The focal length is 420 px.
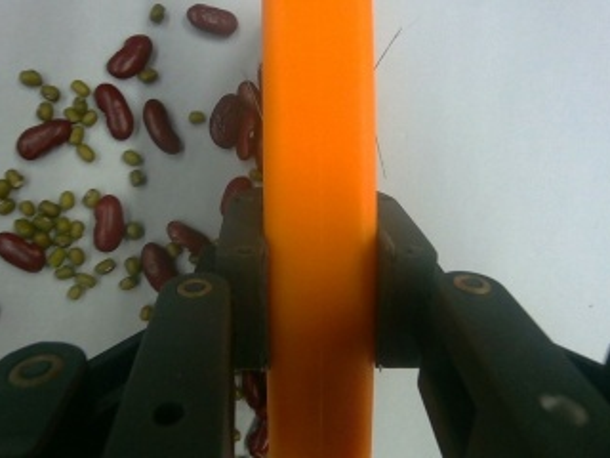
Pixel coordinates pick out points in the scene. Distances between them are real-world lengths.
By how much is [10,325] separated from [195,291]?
79mm

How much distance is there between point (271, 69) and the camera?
67 mm

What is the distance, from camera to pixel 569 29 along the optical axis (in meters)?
0.218

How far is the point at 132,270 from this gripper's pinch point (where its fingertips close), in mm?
53

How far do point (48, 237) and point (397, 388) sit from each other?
13.6 cm

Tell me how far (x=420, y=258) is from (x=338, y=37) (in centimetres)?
3.8

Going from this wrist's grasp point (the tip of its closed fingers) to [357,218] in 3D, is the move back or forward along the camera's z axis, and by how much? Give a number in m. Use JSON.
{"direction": "back", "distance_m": 0.045}

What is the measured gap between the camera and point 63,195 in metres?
0.112

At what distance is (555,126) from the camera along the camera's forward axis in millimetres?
213

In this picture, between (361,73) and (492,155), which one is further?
(492,155)

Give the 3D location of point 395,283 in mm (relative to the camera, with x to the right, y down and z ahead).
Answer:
(14, 9, 68)

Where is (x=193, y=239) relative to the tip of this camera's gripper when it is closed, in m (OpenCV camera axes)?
(-0.036, -0.003, 0.015)

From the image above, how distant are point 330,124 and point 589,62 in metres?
0.227

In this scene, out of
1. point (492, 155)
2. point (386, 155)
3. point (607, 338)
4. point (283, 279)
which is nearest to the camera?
point (283, 279)

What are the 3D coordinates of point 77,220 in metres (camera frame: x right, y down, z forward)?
(-0.065, -0.002, 0.114)

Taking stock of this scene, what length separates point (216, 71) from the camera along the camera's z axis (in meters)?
0.133

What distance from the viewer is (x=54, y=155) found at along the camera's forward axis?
0.366 feet

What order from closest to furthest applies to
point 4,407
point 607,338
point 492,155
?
point 4,407, point 492,155, point 607,338

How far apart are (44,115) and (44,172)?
16 millimetres

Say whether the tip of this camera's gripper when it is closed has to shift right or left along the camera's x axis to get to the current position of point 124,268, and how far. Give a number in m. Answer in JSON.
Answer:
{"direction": "left", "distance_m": 0.055}

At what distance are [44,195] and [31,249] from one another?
0.60 inches

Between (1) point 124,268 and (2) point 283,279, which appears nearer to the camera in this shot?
(2) point 283,279

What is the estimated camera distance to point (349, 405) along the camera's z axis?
0.071 meters

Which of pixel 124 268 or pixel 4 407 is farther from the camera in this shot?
pixel 124 268

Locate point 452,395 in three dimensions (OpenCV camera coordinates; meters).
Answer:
(0.022, 0.025, 0.063)

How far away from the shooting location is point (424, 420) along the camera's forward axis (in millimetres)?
173

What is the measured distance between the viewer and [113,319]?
0.119 m
